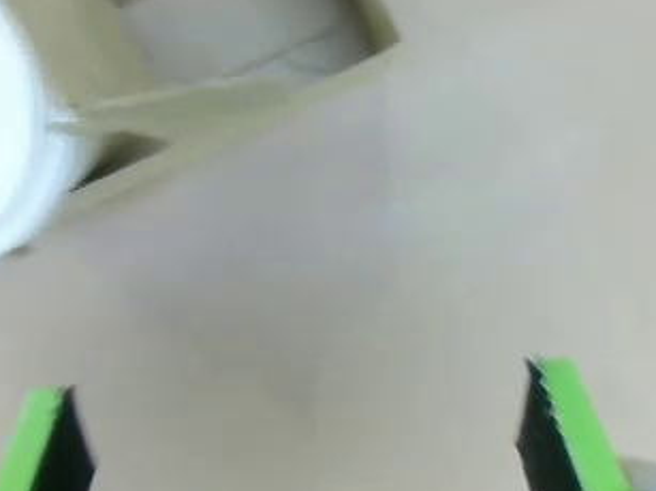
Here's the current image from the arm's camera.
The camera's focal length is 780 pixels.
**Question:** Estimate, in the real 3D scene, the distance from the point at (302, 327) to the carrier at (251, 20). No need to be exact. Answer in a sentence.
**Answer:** Between the point at (302, 327) and the carrier at (251, 20), the distance is 15 cm.

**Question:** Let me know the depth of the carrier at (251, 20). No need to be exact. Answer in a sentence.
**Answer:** Along the camera's viewing axis, the carrier at (251, 20) is 36 cm out.

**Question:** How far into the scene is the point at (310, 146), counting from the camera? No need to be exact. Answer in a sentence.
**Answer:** In camera coordinates, the point at (310, 146) has a depth of 36 cm.

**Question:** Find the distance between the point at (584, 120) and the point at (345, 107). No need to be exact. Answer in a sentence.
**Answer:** The vector from the point at (584, 120) to the point at (345, 107) has a length of 12 cm.

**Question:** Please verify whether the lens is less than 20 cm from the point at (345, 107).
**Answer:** Nope

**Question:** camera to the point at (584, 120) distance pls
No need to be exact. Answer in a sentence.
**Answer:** From the lens, the point at (584, 120) is about 36 cm away.

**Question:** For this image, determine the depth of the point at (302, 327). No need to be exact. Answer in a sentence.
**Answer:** The point at (302, 327) lies at roughly 37 cm from the camera.

